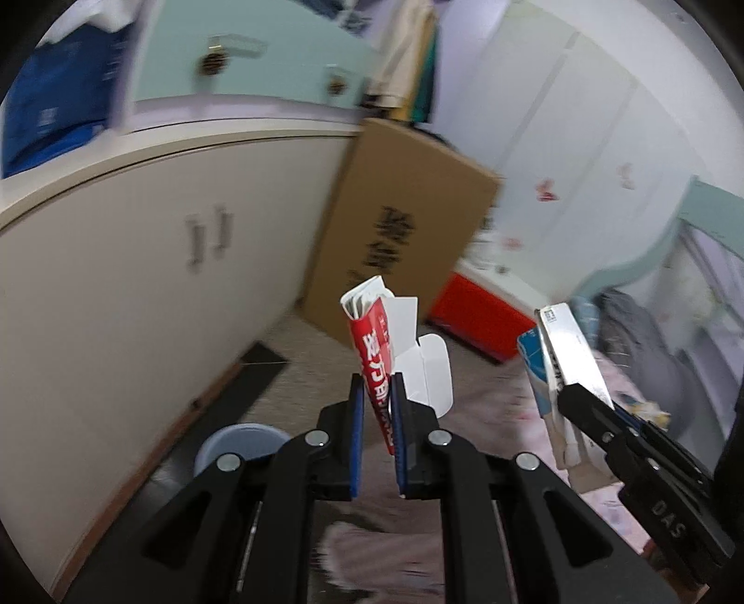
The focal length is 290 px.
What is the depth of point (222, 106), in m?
0.388
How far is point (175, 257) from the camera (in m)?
0.401
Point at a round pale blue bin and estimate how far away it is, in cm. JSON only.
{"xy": [251, 441], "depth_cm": 57.5}
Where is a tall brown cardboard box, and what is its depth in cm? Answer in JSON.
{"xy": [409, 202], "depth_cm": 77.6}
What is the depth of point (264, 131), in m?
0.420
